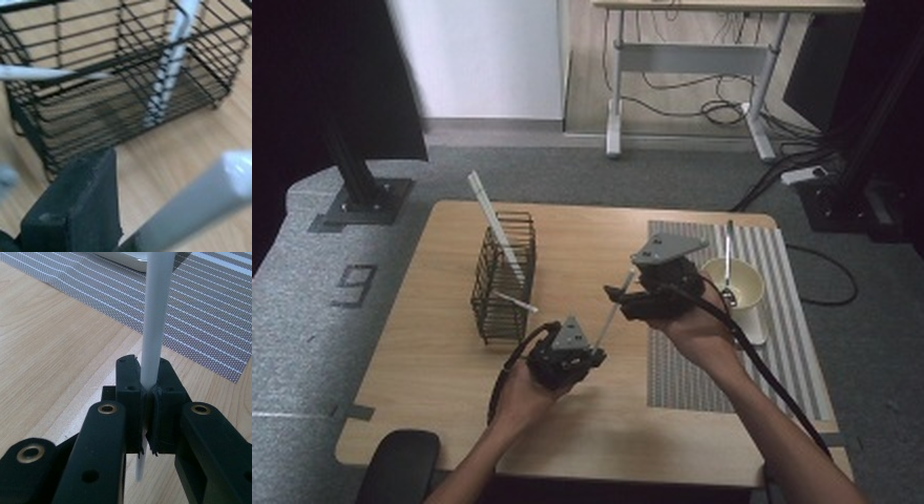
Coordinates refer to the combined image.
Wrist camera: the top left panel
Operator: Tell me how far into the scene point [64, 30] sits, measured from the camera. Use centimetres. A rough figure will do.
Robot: 51 cm
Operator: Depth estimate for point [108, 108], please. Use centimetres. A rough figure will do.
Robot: 43 cm
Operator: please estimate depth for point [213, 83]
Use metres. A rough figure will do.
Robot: 0.46 m
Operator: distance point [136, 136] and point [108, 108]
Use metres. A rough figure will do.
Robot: 0.05 m
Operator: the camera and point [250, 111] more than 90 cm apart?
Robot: no
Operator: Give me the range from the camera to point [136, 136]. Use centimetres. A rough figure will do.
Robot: 41 cm
